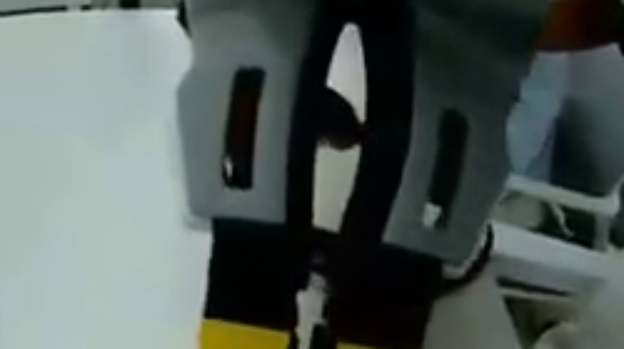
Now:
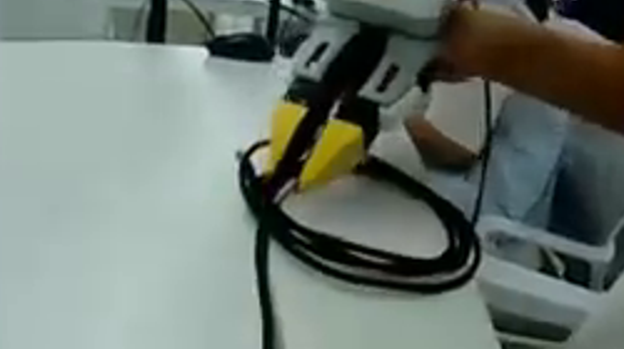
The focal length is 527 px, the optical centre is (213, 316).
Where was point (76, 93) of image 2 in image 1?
[47, 73]
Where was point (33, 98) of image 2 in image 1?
[2, 82]
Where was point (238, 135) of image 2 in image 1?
hidden
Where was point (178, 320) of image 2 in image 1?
[167, 341]
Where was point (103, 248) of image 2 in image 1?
[80, 256]
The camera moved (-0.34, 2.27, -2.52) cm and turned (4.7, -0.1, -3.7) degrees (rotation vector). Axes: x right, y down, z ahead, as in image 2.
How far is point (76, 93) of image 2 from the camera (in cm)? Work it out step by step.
Same point in image 1: (47, 73)
Lens distortion: too large to triangulate
Depth ≈ 47.9 cm
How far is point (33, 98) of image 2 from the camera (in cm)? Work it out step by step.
Same point in image 1: (2, 82)
Lens distortion: too large to triangulate
Depth ≈ 46.6 cm
